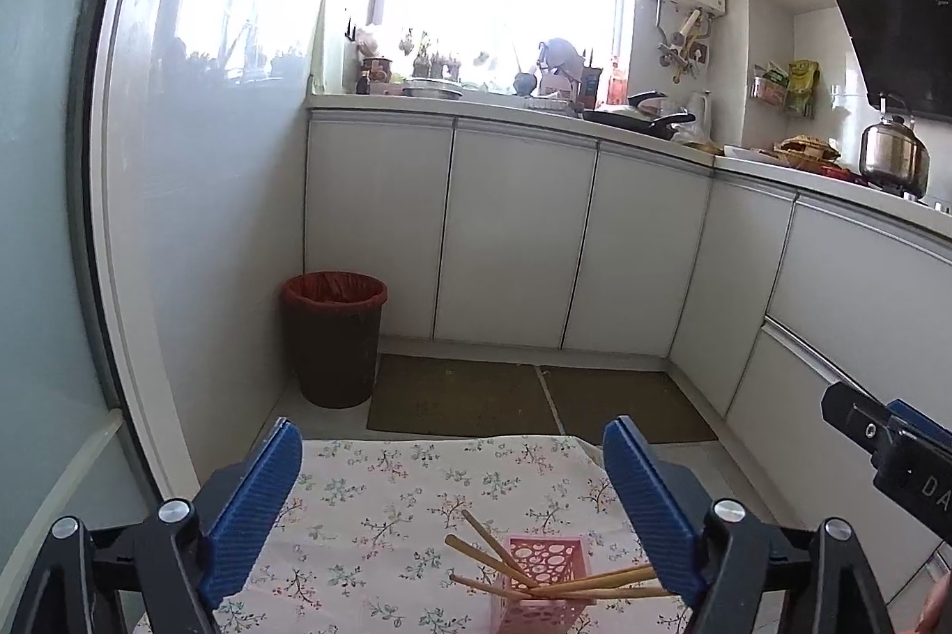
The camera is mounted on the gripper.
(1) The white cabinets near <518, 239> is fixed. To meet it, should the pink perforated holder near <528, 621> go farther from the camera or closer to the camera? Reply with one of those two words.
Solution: farther
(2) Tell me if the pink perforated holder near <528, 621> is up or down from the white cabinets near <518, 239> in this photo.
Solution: down
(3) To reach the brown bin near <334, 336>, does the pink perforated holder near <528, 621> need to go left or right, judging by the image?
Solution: left
